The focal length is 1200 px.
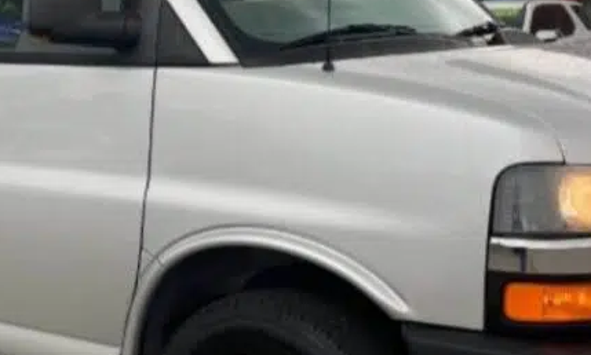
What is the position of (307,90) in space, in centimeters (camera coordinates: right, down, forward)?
(3, -22, 303)

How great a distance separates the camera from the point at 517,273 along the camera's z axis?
276 centimetres

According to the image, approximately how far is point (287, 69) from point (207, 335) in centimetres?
72

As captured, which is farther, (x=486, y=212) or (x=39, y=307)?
(x=39, y=307)

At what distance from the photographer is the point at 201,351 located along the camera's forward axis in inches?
125

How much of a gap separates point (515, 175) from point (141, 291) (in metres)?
1.10

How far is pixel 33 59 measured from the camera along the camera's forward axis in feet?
11.4

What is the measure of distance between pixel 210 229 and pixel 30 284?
71 centimetres

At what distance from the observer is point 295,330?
2999mm

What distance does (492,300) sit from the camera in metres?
2.79

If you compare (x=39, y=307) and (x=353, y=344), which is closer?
(x=353, y=344)

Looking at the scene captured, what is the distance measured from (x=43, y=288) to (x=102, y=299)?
0.23m

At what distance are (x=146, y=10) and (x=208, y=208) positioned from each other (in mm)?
579

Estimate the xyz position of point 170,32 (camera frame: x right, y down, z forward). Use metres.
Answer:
(-0.34, -0.39, 3.24)

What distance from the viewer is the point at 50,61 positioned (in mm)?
3445

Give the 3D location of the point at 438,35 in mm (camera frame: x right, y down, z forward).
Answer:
(424, -426, 3735)

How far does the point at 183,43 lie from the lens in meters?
3.21

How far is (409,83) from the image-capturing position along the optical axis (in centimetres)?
304

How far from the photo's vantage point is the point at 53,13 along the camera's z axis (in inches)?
126

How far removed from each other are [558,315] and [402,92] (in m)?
0.64
